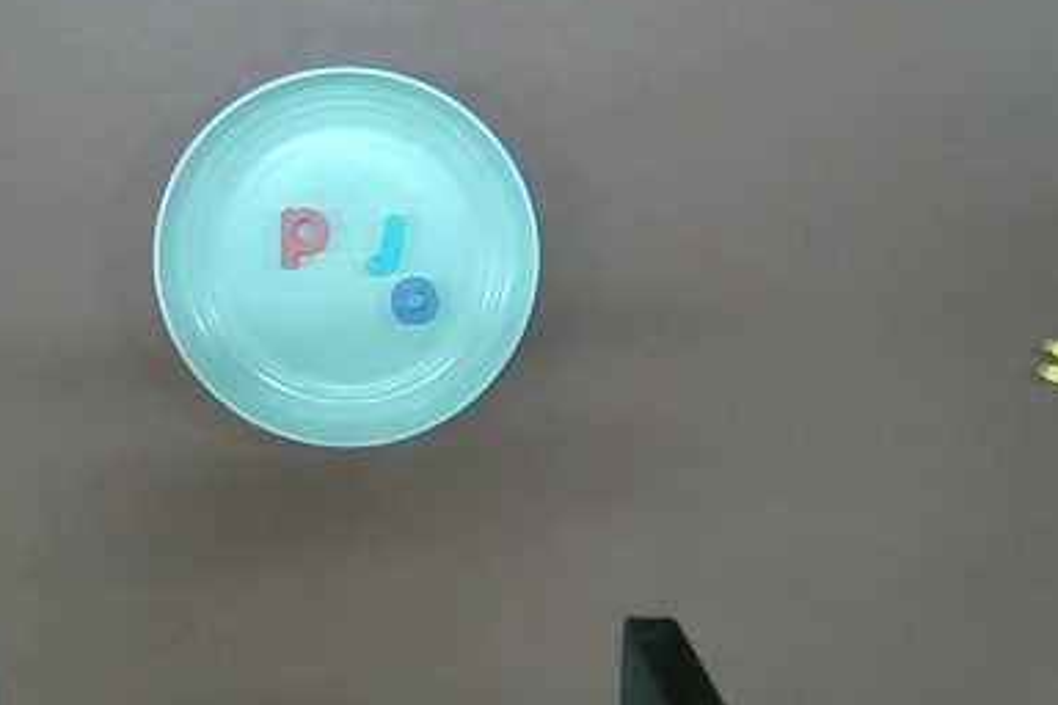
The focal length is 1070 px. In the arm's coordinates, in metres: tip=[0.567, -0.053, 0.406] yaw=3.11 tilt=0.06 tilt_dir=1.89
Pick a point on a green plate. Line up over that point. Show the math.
Green plate: pixel (348, 240)
Where the gripper would land: (342, 243)
Gap right in the picture: about 0.003 m
Gap up in the picture: about 0.002 m
Picture right, in the arm's axes = (cos(yaw), sin(yaw)) = (cos(3.11), sin(3.11)) = (-1.000, 0.032)
Picture up, in the arm's axes = (-sin(yaw), cos(yaw)) = (-0.032, -1.000)
Move = gap right * picture right + gap up * picture up = 0.003 * (-1.000, 0.032) + 0.002 * (-0.032, -1.000) = (-0.003, -0.002) m
Goal = tip + move = (0.567, -0.053) + (-0.003, -0.002) = (0.564, -0.055) m
Distance to move = sqrt((-0.003)^2 + (-0.002)^2) = 0.004 m
Lined up before the move (within 0.02 m)? 0.004 < 0.02, so yes
